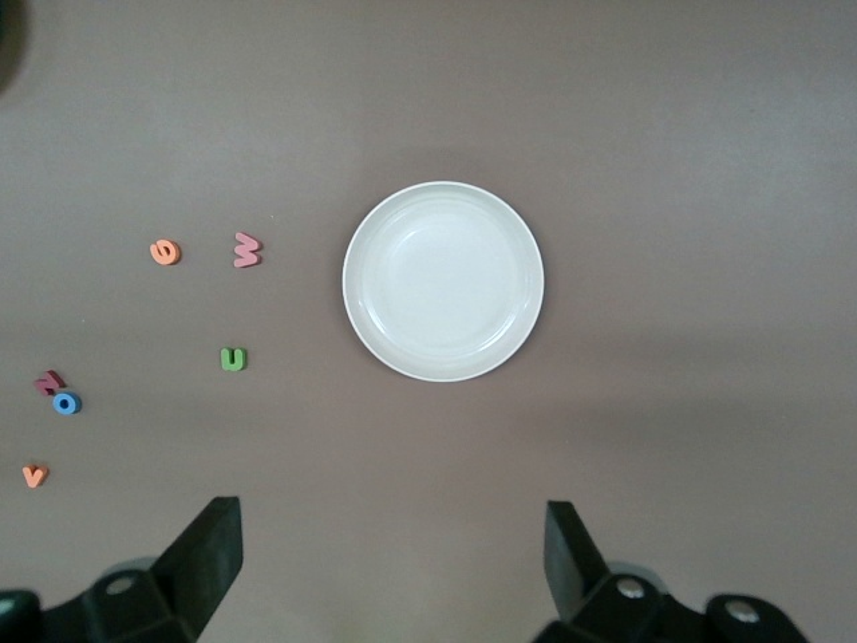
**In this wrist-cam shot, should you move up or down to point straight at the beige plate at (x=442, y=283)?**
up

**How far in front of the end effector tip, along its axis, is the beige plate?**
37.5 centimetres

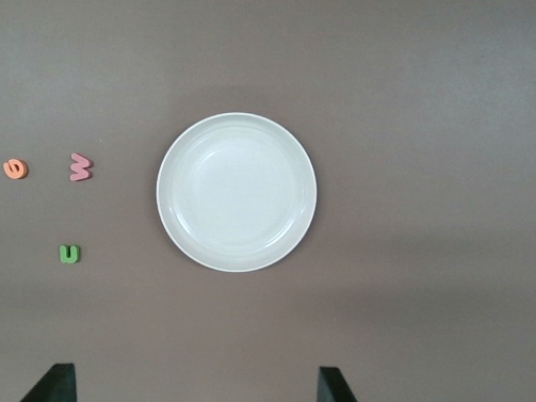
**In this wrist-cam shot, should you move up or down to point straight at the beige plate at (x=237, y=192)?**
up

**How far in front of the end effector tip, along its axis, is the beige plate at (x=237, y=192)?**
37.4 centimetres

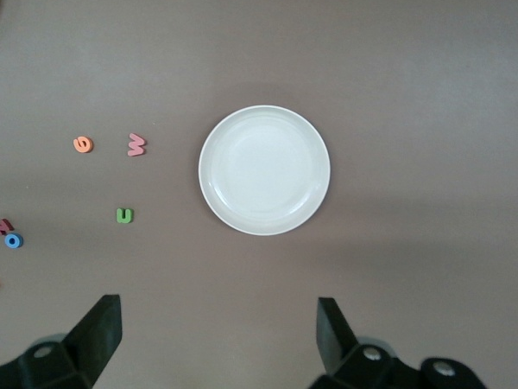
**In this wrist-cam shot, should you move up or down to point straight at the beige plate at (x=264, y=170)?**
up

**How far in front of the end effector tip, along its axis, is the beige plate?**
36.6 centimetres

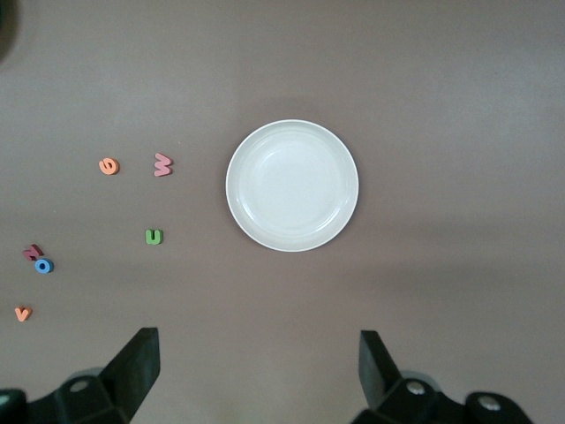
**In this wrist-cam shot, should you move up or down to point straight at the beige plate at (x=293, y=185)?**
up

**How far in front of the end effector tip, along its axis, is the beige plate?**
37.4 centimetres

